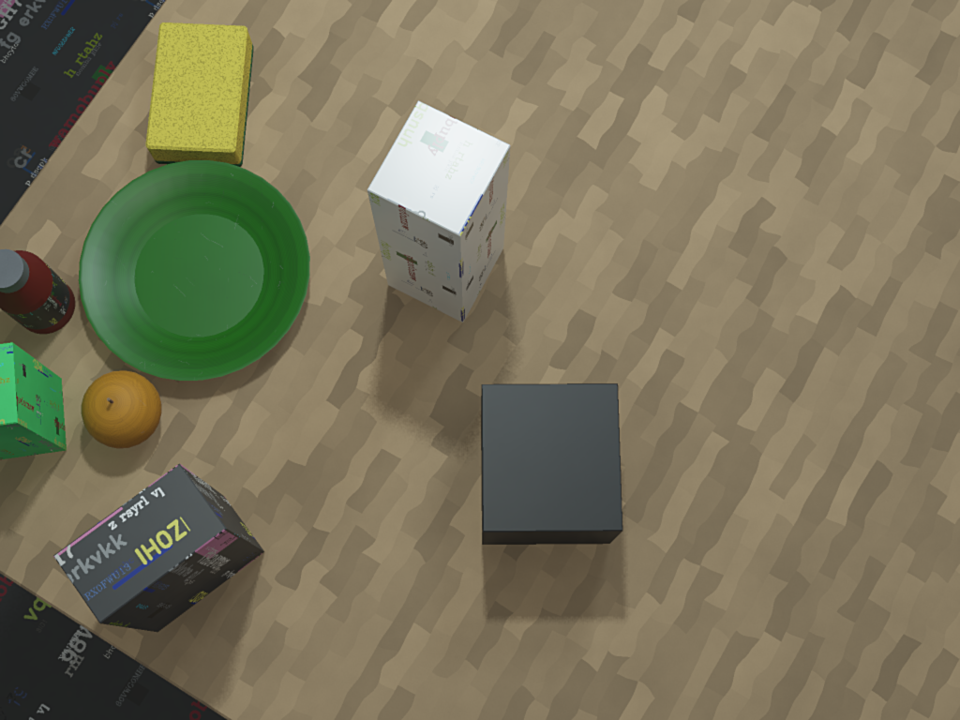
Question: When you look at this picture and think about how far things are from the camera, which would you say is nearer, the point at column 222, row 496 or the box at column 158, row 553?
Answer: The box at column 158, row 553

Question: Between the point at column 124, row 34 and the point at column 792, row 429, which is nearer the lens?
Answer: The point at column 792, row 429

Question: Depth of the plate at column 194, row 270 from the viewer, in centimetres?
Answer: 106.0 cm

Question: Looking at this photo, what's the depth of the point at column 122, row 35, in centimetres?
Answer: 211.9 cm

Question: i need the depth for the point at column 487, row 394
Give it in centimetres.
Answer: 94.7 cm

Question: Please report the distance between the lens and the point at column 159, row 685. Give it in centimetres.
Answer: 187.5 cm

